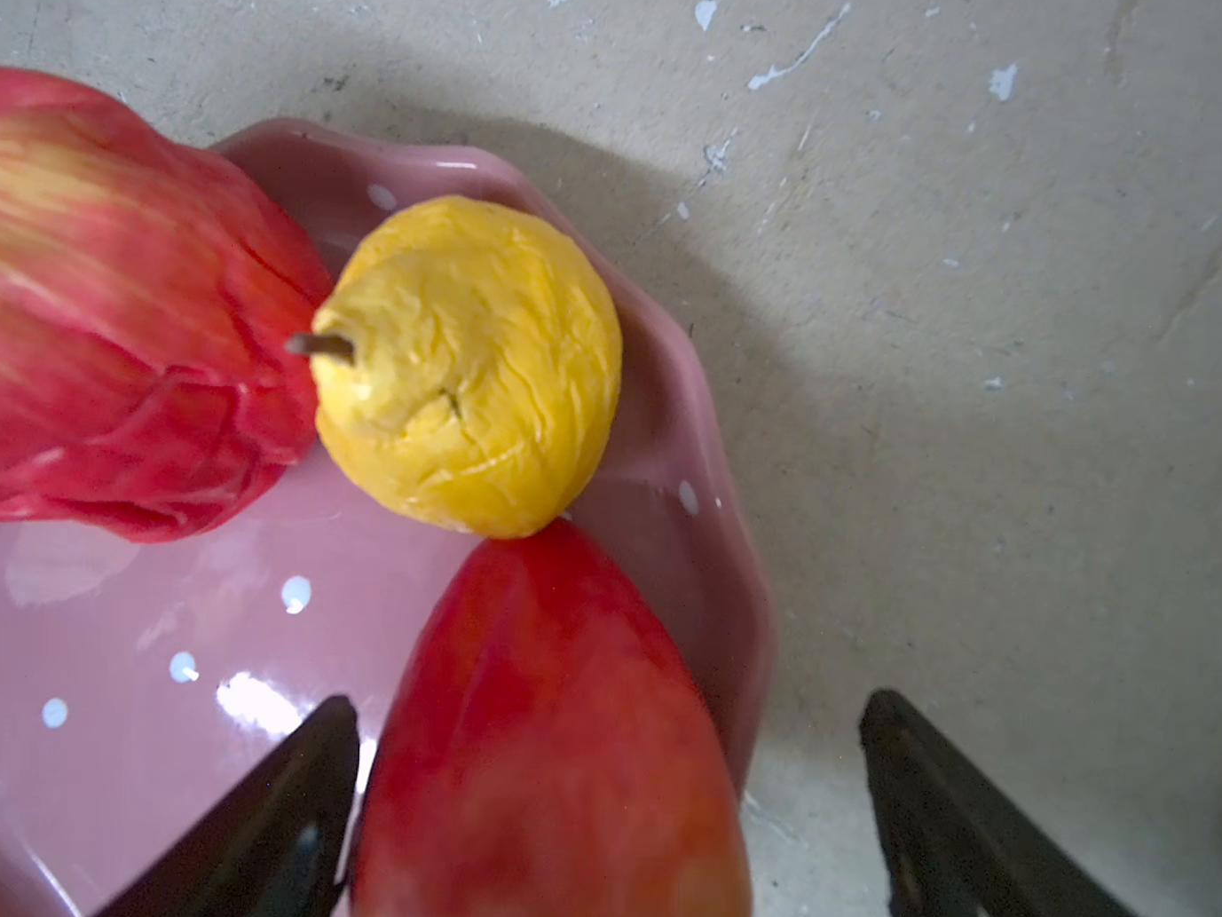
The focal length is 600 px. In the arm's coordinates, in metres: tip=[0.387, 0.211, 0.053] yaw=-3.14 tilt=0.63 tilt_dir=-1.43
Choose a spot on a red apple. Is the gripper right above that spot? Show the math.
Red apple: at (32, 304)
Spot straight below the gripper: (607, 733)
Gap right in the picture ≈ -0.068 m
Gap up in the picture ≈ 0.055 m
Picture right, in the arm's axes = (cos(yaw), sin(yaw)) = (cos(-3.14), sin(-3.14)) = (-1.000, -0.002)
Picture up, in the arm's axes = (-sin(yaw), cos(yaw)) = (0.002, -1.000)
Move = gap right × picture right + gap up × picture up = -0.068 × (-1.000, -0.002) + 0.055 × (0.002, -1.000) = (0.068, -0.055) m
Goal = tip + move = (0.387, 0.211) + (0.068, -0.055) = (0.455, 0.156) m
Distance to move = √(0.068² + (-0.055)²) = 0.087 m
Lined up (within 0.02 m)? 0.087 ≥ 0.02, so no
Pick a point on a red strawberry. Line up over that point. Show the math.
Red strawberry: at (548, 738)
Spot straight below the gripper: (607, 733)
Gap right in the picture ≈ -0.007 m
Gap up in the picture ≈ 0.004 m
Picture right, in the arm's axes = (cos(yaw), sin(yaw)) = (cos(-3.14), sin(-3.14)) = (-1.000, -0.002)
Picture up, in the arm's axes = (-sin(yaw), cos(yaw)) = (0.002, -1.000)
Move = gap right × picture right + gap up × picture up = -0.007 × (-1.000, -0.002) + 0.004 × (0.002, -1.000) = (0.007, -0.004) m
Goal = tip + move = (0.387, 0.211) + (0.007, -0.004) = (0.394, 0.207) m
Distance to move = √(0.007² + (-0.004)²) = 0.008 m
Already lined up (within 0.02 m)? 0.008 < 0.02, so yes
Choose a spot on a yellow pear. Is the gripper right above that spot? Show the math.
Yellow pear: at (474, 368)
Spot straight below the gripper: (607, 733)
Gap right in the picture ≈ -0.017 m
Gap up in the picture ≈ 0.050 m
Picture right, in the arm's axes = (cos(yaw), sin(yaw)) = (cos(-3.14), sin(-3.14)) = (-1.000, -0.002)
Picture up, in the arm's axes = (-sin(yaw), cos(yaw)) = (0.002, -1.000)
Move = gap right × picture right + gap up × picture up = -0.017 × (-1.000, -0.002) + 0.050 × (0.002, -1.000) = (0.017, -0.050) m
Goal = tip + move = (0.387, 0.211) + (0.017, -0.050) = (0.404, 0.161) m
Distance to move = √(0.017² + (-0.050)²) = 0.053 m
Lined up (within 0.02 m)? 0.053 ≥ 0.02, so no
